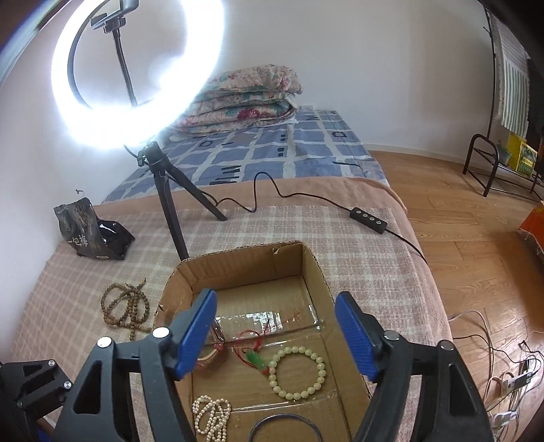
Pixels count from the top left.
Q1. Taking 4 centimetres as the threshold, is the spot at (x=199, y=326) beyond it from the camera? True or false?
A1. True

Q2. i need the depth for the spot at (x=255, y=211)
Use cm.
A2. 39.6 centimetres

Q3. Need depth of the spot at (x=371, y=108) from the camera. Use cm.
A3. 116.7 centimetres

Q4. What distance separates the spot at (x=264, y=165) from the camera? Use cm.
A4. 58.1 centimetres

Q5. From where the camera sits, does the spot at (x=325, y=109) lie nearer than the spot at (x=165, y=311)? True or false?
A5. False

